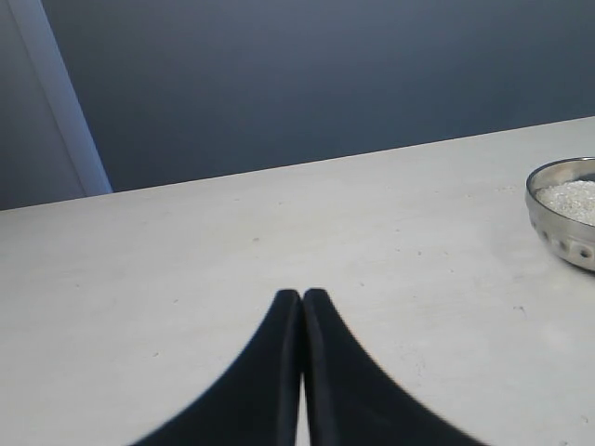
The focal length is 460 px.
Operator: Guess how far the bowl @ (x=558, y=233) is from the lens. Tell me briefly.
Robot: The camera is separated from the bowl @ (x=558, y=233) by 401mm.
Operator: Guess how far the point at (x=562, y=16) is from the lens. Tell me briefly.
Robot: The camera is separated from the point at (x=562, y=16) by 904mm.
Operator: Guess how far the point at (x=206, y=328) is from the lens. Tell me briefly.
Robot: The camera is separated from the point at (x=206, y=328) by 413mm.
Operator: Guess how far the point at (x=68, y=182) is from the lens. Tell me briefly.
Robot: The camera is separated from the point at (x=68, y=182) by 933mm.
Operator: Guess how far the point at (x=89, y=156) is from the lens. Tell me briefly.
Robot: The camera is separated from the point at (x=89, y=156) by 946mm.
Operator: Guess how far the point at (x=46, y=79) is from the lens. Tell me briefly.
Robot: The camera is separated from the point at (x=46, y=79) by 856mm.
